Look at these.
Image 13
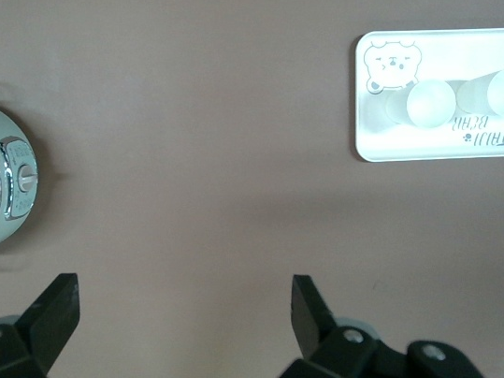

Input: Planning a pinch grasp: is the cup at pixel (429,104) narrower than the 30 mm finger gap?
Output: No
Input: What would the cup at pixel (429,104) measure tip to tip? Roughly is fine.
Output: 105 mm
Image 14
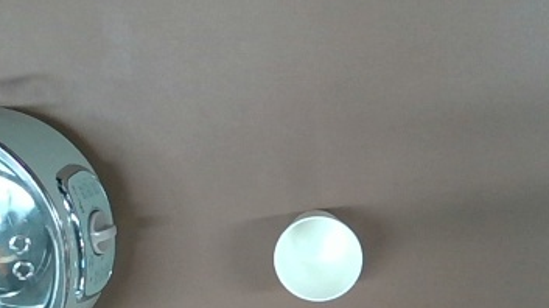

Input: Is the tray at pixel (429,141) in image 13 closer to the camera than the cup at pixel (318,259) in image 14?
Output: No
